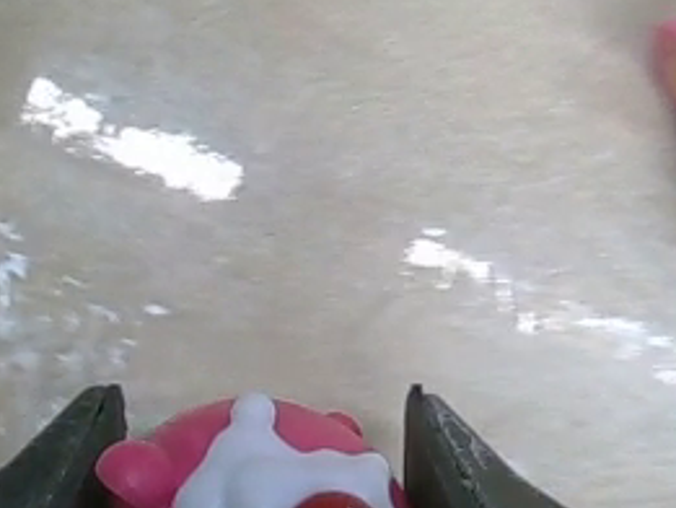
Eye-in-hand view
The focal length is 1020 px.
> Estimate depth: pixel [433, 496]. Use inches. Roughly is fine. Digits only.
5
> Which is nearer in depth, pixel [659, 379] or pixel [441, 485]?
pixel [441, 485]
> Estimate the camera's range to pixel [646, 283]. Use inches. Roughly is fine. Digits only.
7
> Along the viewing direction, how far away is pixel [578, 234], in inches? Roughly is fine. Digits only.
7
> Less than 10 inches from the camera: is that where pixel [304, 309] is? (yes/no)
Yes.
